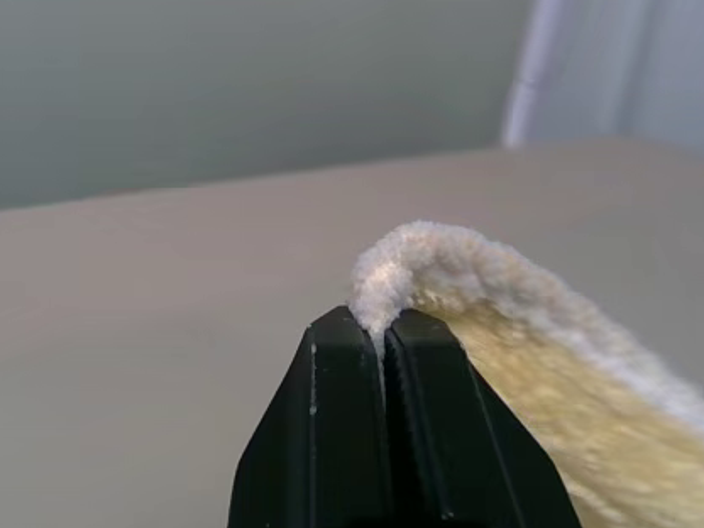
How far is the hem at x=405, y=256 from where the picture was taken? ~9.4 cm.
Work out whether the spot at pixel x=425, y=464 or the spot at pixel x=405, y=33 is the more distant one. The spot at pixel x=405, y=33.
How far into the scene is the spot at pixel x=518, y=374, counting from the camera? ~10.4 cm.
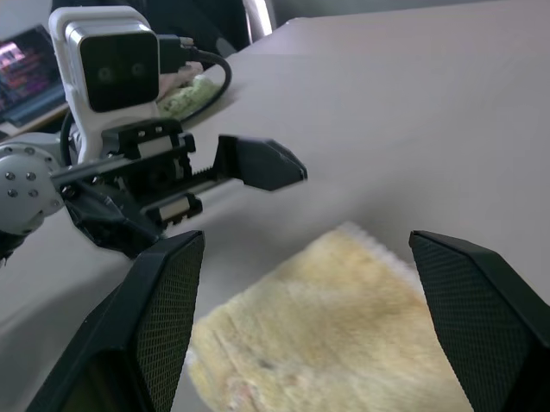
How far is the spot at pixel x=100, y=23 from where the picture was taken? ~16.8 cm.
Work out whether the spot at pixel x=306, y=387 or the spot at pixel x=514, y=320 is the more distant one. The spot at pixel x=306, y=387.
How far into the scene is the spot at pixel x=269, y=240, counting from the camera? ~26.5 cm.
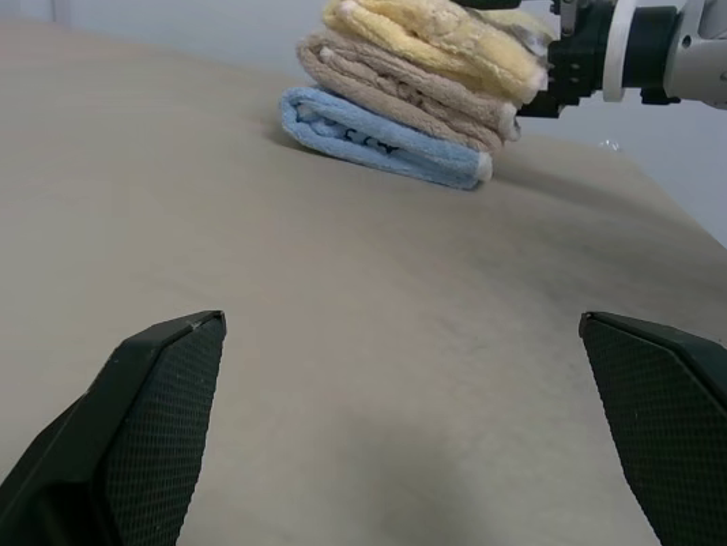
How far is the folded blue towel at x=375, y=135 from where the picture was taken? ~36.1 cm.
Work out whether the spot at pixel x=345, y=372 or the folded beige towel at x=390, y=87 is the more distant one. The folded beige towel at x=390, y=87.
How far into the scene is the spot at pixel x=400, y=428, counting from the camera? ~14.7 cm.
